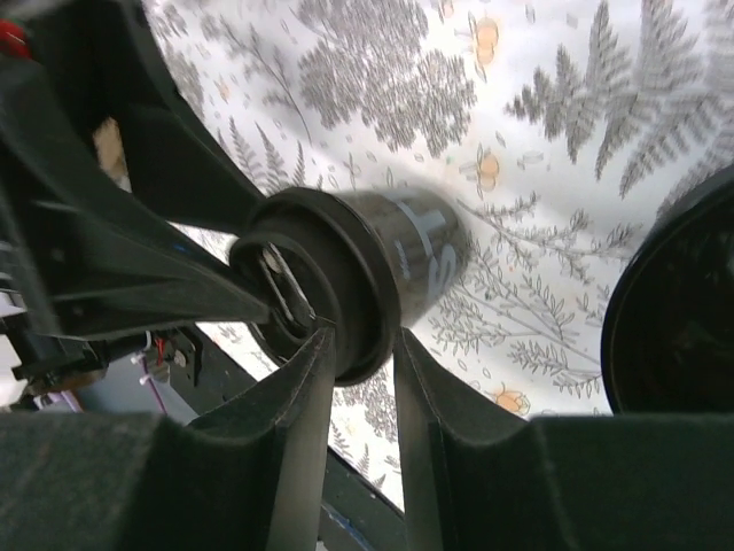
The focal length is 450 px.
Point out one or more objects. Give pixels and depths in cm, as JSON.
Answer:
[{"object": "blurred cup", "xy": [401, 257], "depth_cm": 17.9}]

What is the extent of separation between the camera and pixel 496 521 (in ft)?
0.147

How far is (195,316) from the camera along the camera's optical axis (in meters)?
0.190

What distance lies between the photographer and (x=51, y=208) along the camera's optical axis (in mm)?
145

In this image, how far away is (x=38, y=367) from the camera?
409 mm

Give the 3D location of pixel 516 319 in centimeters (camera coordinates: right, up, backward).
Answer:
(8.0, -2.1, -24.2)

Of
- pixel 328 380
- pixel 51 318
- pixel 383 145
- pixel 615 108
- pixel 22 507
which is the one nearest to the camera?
pixel 22 507

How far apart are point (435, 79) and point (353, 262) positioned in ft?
0.400

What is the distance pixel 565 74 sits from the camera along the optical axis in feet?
0.629

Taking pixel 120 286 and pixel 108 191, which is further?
pixel 120 286

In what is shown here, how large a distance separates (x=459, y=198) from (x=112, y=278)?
0.549 feet

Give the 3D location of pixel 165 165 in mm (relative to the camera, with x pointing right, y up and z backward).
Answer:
(-91, 52, -203)

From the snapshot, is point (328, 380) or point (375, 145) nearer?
point (328, 380)

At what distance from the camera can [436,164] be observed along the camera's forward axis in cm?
24.3

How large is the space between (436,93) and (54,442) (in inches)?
9.16

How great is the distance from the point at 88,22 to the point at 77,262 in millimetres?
89

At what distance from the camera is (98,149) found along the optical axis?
187mm

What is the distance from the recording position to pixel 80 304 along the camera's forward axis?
0.174m
